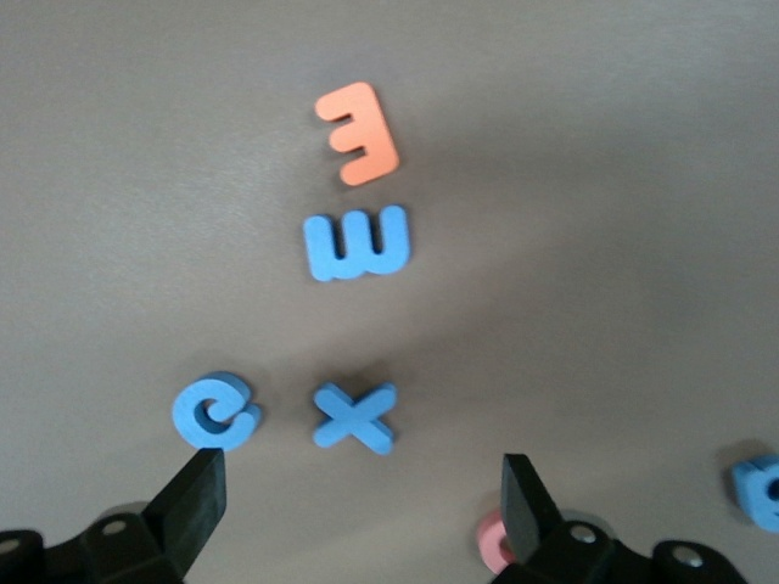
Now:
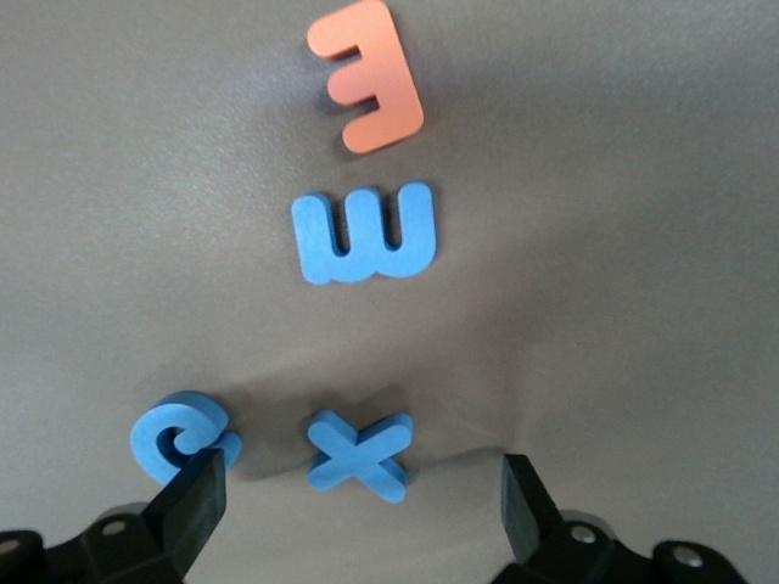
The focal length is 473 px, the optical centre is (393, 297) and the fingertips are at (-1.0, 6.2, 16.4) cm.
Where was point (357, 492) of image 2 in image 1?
[354, 447]
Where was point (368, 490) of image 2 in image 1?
[362, 445]
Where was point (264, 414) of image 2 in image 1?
[280, 385]
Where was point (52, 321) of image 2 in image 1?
[112, 318]
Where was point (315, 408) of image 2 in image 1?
[320, 381]
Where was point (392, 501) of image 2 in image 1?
[382, 454]
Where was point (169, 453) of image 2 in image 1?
[203, 421]
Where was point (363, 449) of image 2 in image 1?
[357, 410]
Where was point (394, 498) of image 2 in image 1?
[384, 450]
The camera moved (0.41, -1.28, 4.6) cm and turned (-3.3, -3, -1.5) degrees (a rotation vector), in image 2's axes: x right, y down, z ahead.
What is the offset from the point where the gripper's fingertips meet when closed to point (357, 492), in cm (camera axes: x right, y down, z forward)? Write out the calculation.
Match in image 1: (354, 447)
Lens distortion: small
With the camera's turn undone = (354, 447) rotated by (3.3, 3, 1.5) degrees = (376, 416)
Shift in y = 416 - 492 = -76 px
Pixels from centre = 416 - 297 = 119 px
Depth = (focal length * move down - pixels from centre * move ahead) / shift = (473 * (-1.28) - 119 * 4.6) / (-76) = (-605.44 - 547.4) / (-76) = -1152.84 / (-76) = 15.2 cm
Right of the camera = (x - centre x) * depth / focal length = (357 - 393) * 15.2 / 473 = -1.2 cm
Down from the camera = (y - centre y) * depth / focal length = (492 - 297) * 15.2 / 473 = 6.3 cm
Offset = (right, down, depth) - fingertips = (-1.2, 6.3, 15.2) - (-1.0, 6.2, 16.4) = (-0.2, 0.1, -1.2) cm
Would the fingertips close on that exact spot? yes
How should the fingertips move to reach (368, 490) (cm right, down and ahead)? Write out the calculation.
Match in image 1: (362, 445)
Lens distortion: small
With the camera's turn undone = (362, 445) rotated by (3.3, 3, 1.5) degrees = (384, 415)
Shift in y = 415 - 490 = -75 px
Pixels from centre = 415 - 297 = 118 px
Depth = (focal length * move down - pixels from centre * move ahead) / shift = (473 * (-1.28) - 118 * 4.6) / (-75) = (-605.44 - 542.8) / (-75) = -1148.24 / (-75) = 15.3 cm
Right of the camera = (x - centre x) * depth / focal length = (368 - 393) * 15.3 / 473 = -0.8 cm
Down from the camera = (y - centre y) * depth / focal length = (490 - 297) * 15.3 / 473 = 6.2 cm
Offset = (right, down, depth) - fingertips = (-0.8, 6.2, 15.3) - (-1.0, 6.2, 16.4) = (0.2, 0.0, -1.1) cm
Would the fingertips close on that exact spot? yes
